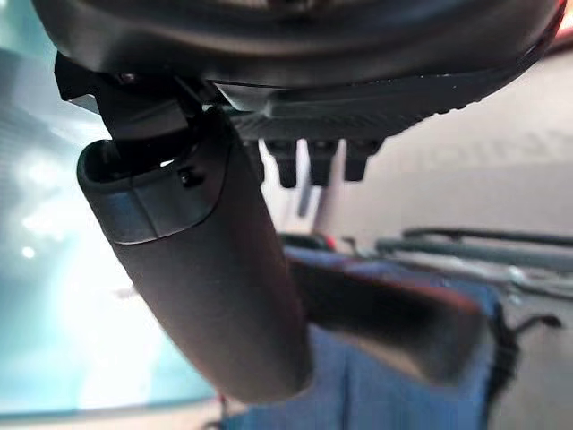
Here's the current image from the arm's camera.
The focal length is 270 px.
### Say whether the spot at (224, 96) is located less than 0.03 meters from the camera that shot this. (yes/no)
No.

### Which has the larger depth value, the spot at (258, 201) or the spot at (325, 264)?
spot at (325, 264)

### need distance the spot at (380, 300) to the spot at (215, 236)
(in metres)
0.063

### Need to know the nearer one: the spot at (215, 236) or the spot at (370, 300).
spot at (215, 236)

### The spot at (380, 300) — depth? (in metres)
0.093

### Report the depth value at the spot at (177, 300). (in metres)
0.065

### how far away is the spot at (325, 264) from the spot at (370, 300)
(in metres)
0.021

